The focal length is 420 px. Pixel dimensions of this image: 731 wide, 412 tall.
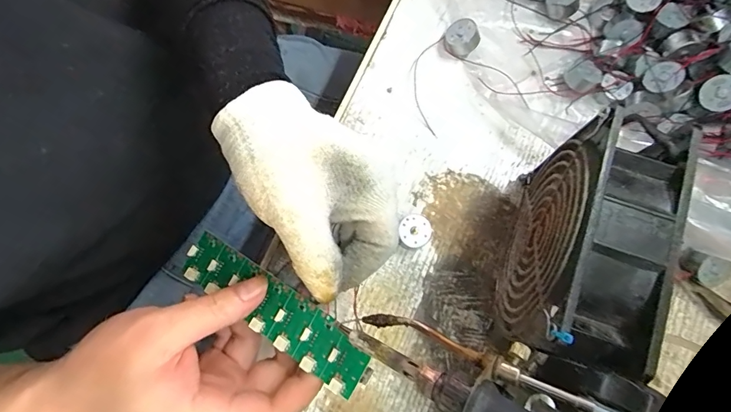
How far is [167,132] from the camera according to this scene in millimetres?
342

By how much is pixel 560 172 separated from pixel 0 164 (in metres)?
0.315

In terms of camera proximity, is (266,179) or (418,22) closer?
(266,179)

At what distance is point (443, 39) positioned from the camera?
0.329m

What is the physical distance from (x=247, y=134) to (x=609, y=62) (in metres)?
0.266

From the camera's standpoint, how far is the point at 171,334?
21.6 cm

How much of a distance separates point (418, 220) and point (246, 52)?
0.153 metres

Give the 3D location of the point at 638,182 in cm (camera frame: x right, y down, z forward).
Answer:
(12.7, -1.1, 19.4)

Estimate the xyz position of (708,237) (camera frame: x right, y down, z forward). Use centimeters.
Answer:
(21.4, 2.0, 26.0)

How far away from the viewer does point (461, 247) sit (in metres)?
0.303

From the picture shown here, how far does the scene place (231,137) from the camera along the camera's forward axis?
8.54 inches

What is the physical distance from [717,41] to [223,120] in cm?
33.9

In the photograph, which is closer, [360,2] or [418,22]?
[418,22]

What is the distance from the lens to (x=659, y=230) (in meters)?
0.182

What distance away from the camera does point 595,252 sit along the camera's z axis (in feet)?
0.596

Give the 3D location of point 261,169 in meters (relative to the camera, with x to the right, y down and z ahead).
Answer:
(-0.052, -0.018, 0.208)

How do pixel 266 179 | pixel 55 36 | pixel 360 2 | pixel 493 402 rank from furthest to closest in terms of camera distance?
pixel 360 2, pixel 55 36, pixel 266 179, pixel 493 402

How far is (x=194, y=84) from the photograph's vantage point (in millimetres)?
341

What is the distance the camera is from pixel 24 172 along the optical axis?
0.249 metres

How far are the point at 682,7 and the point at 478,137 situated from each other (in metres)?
0.170

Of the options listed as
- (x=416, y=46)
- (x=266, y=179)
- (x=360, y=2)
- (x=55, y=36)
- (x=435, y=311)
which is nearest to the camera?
(x=266, y=179)

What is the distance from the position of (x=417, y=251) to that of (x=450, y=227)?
0.100 ft

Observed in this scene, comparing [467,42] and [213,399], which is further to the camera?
[467,42]
